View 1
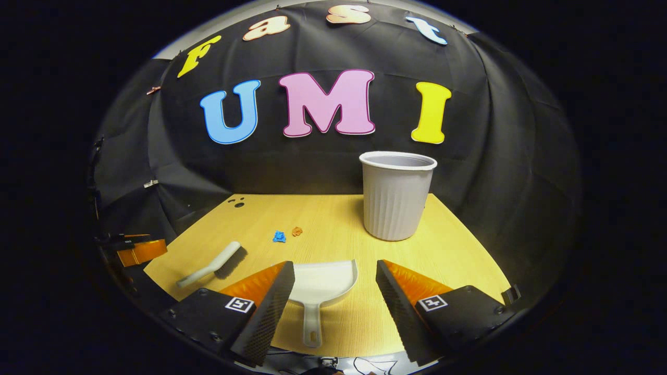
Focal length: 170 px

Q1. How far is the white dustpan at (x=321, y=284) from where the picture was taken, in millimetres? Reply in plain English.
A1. The white dustpan at (x=321, y=284) lies at roughly 327 millimetres from the camera.

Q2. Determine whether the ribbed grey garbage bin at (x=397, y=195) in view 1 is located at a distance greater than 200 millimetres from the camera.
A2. Yes.

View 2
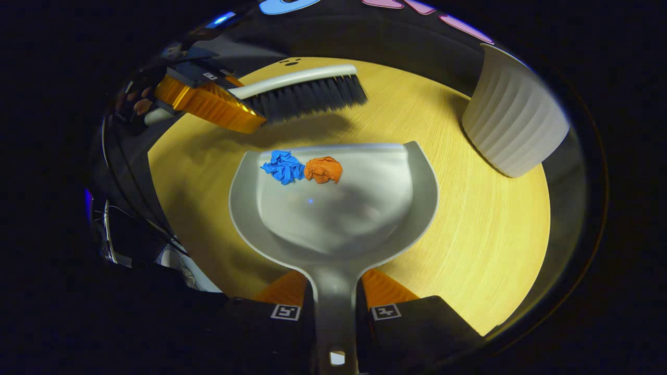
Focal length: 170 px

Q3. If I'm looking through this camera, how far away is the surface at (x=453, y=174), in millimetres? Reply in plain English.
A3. The camera is separated from the surface at (x=453, y=174) by 179 millimetres.

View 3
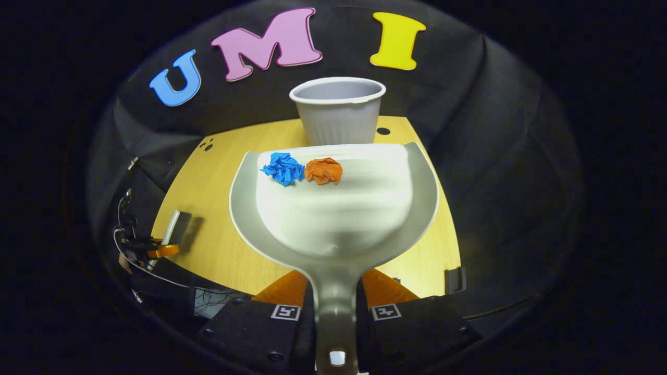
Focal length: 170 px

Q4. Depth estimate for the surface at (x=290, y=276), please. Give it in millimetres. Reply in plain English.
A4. Looking through the camera, the surface at (x=290, y=276) is about 113 millimetres away.

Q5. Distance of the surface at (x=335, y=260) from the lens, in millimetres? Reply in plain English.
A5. Relative to the camera, the surface at (x=335, y=260) sits at a depth of 132 millimetres.

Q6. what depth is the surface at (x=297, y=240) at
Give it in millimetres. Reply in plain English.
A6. The surface at (x=297, y=240) is at a depth of 151 millimetres.

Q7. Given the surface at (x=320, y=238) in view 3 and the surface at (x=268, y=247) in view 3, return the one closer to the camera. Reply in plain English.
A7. The nearer to the camera, of the surface at (x=320, y=238) in view 3 and the surface at (x=268, y=247) in view 3, is the surface at (x=268, y=247) in view 3.

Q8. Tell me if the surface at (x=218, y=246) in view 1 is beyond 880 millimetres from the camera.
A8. No.

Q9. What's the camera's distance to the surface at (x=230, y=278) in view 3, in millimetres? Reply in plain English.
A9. Seen from the camera, the surface at (x=230, y=278) in view 3 lies at a depth of 231 millimetres.

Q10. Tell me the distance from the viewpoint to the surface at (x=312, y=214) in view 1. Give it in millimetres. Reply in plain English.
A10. Looking through the camera, the surface at (x=312, y=214) in view 1 is about 644 millimetres away.

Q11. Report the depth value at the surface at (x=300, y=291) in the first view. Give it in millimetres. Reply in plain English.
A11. The range from the camera to the surface at (x=300, y=291) in the first view is 305 millimetres.

